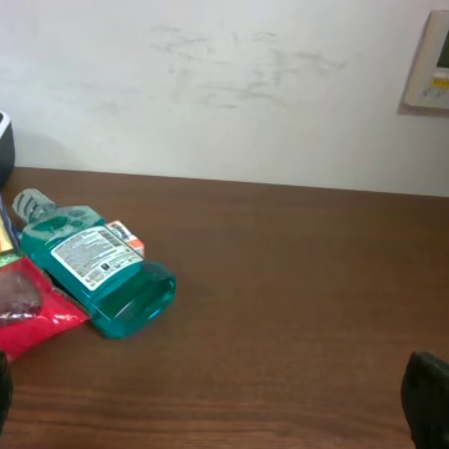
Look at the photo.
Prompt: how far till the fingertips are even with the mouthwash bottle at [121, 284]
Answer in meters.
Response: 0.207 m.

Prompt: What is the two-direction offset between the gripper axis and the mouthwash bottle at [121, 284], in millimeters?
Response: 69 mm to the left and 112 mm down.

